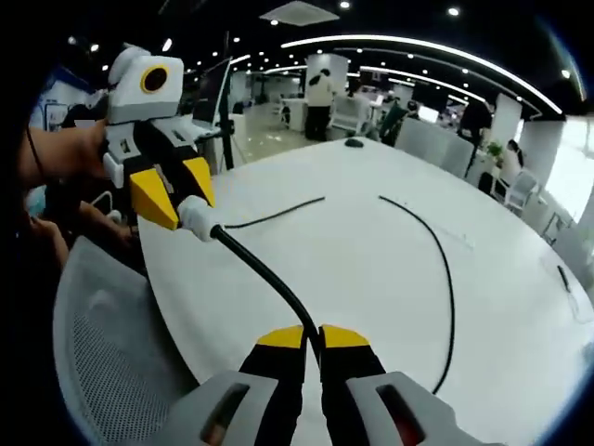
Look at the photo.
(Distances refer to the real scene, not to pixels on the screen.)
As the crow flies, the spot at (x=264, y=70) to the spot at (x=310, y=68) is 1.49m.
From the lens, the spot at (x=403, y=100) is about 3.73m away.
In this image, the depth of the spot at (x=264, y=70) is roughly 4.45m.
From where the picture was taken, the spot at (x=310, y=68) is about 4.17m away.
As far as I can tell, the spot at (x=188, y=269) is 0.30m from the camera.
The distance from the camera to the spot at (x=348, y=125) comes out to 2.53m.
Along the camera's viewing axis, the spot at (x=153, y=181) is 0.09m out.
